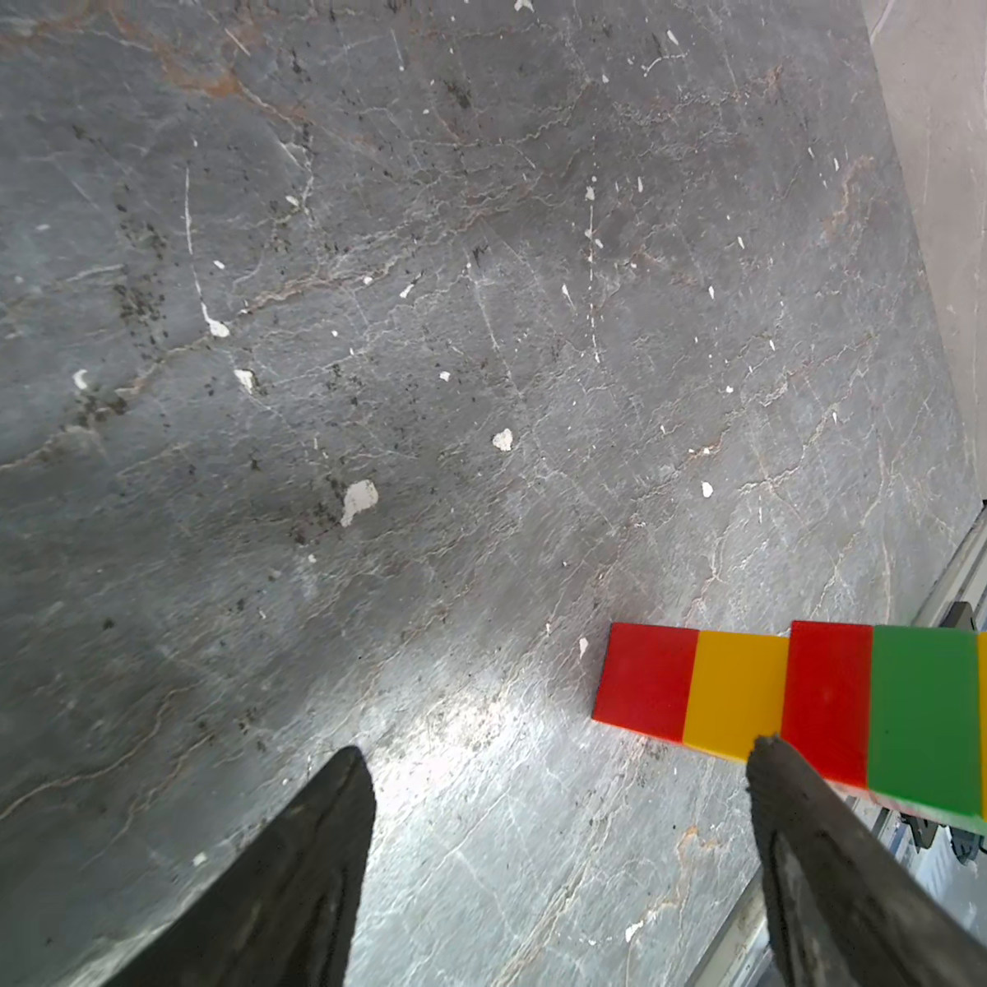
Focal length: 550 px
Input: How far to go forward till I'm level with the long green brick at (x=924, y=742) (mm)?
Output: 15 millimetres
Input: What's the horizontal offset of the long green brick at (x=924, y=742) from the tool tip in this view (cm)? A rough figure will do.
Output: Right by 7 centimetres
